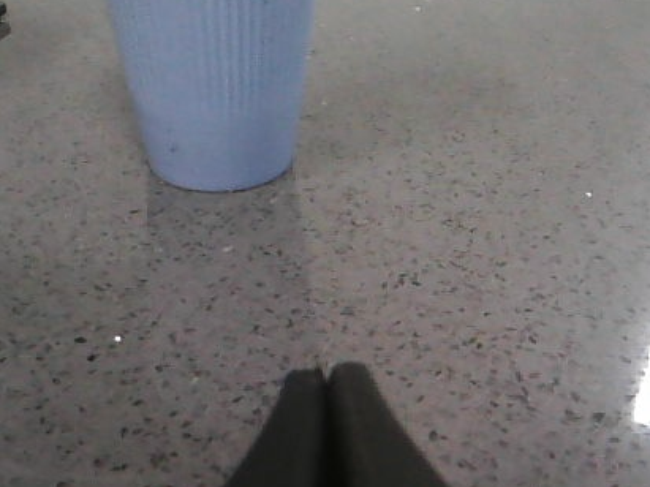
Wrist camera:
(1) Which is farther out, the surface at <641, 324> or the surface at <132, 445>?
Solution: The surface at <641, 324>.
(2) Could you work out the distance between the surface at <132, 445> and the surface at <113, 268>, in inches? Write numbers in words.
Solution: Three inches.
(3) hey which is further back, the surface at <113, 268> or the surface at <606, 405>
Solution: The surface at <113, 268>.
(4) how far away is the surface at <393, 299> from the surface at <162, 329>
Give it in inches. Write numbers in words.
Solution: Three inches.
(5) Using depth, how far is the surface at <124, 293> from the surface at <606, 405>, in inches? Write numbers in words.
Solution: Five inches.
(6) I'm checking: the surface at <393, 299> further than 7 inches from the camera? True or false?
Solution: True.
